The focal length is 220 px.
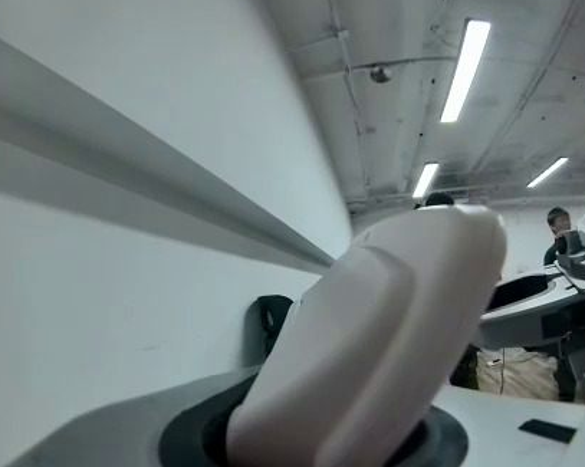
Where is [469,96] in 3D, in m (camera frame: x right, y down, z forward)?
(2.383, -1.972, 2.215)

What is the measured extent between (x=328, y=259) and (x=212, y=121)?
1913 millimetres

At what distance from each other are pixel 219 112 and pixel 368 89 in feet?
8.266

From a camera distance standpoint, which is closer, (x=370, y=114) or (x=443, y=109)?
(x=443, y=109)

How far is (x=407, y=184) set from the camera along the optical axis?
460.0cm

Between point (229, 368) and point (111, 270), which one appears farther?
point (229, 368)

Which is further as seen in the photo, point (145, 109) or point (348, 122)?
point (348, 122)

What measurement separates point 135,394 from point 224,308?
0.437m

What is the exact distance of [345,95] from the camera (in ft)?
7.562

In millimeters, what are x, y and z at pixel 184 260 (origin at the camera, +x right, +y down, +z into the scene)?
(-343, 82, 650)

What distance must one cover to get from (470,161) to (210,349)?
17.348 feet

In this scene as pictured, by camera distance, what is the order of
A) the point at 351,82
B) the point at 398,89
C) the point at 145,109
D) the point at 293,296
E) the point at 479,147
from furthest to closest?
the point at 479,147, the point at 398,89, the point at 351,82, the point at 293,296, the point at 145,109

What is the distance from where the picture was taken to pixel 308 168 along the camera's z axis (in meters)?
1.781

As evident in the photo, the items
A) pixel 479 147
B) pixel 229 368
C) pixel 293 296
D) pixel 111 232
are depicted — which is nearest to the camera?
pixel 111 232

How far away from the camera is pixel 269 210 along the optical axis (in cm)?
91.7

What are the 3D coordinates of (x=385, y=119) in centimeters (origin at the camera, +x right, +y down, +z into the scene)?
(133.3, -169.2, 284.8)

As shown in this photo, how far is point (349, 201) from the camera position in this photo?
5.183m

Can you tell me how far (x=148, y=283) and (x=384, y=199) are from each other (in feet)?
17.185

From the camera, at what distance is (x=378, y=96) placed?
246.5cm

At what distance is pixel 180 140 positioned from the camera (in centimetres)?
47.8

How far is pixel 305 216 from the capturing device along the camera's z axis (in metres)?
1.464

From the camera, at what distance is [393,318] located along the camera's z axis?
5.7cm

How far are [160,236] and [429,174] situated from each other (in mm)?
4043
